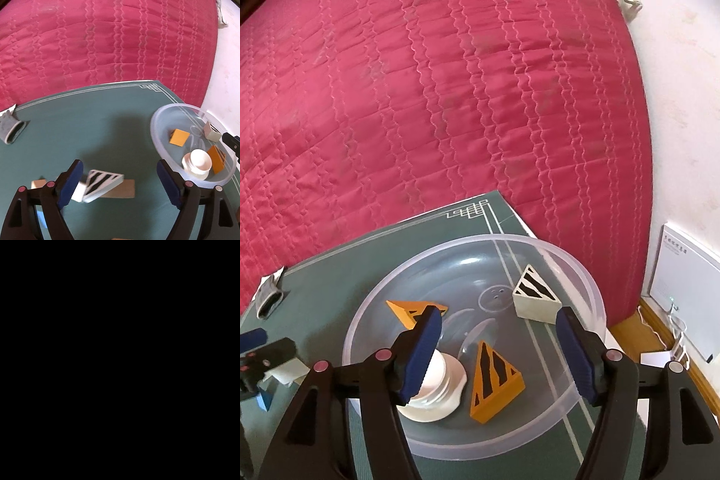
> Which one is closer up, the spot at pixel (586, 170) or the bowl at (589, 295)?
The bowl at (589, 295).
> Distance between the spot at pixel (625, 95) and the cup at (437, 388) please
0.699 meters.
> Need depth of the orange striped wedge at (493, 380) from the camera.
0.118 meters.
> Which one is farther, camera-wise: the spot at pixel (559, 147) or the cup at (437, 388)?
The spot at pixel (559, 147).
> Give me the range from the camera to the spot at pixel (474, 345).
0.176 meters.
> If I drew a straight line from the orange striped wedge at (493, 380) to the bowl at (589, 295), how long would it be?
0.092 meters.
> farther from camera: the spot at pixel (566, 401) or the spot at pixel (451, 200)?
The spot at pixel (451, 200).
